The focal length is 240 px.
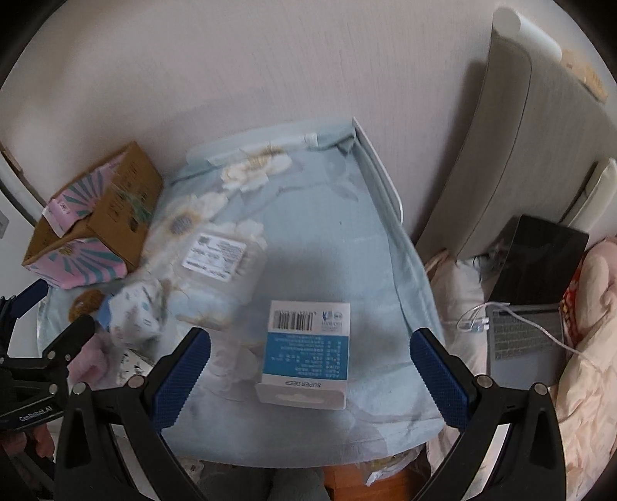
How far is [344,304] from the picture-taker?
0.178 meters

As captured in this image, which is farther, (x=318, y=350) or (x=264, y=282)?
(x=264, y=282)

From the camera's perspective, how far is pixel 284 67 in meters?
0.214

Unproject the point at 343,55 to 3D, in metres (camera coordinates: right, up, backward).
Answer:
(0.043, 0.241, -0.204)

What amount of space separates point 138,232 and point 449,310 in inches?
20.96

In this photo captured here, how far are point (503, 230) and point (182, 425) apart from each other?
53.4 cm

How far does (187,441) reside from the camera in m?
0.146

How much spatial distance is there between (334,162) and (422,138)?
16.8 cm

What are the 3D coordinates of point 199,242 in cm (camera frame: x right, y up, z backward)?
(-10.4, 1.3, -21.1)

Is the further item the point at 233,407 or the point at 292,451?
the point at 233,407

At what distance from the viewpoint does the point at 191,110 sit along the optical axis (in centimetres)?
24.1

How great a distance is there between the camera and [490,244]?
0.349 m

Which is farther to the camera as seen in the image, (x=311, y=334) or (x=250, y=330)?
(x=250, y=330)

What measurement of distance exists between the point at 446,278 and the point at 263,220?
38.4 centimetres

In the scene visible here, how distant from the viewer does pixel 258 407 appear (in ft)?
0.534

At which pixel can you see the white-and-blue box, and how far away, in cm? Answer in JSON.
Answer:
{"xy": [307, 353], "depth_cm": 16.1}

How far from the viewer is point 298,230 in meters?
0.244

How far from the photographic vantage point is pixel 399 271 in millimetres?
206
